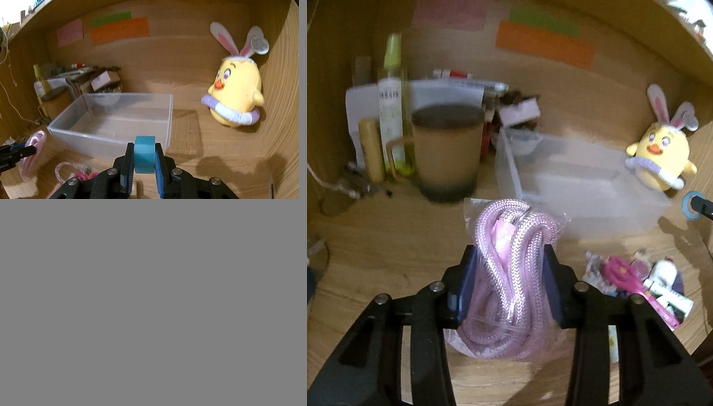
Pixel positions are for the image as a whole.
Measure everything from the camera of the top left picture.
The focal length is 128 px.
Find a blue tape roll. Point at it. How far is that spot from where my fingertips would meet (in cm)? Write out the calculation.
Where the fingertips would meet: at (143, 151), depth ≈ 12.9 cm
Blue tape roll: at (144, 156), depth ≈ 10.7 cm
Forward = object depth − fingertip depth = 10.7 − 12.9 = -2.2 cm
Right of the fingertips ≈ 0.1 cm
Down from the fingertips ≈ -0.1 cm
Straight-line distance = √(forward² + right² + down²) = √((-2.2)² + 0.1² + (-0.1)²) = 2.2 cm
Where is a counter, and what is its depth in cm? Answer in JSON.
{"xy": [217, 164], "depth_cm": 20.3}
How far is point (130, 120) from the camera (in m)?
0.347
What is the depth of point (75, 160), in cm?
24.9
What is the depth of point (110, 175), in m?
0.072
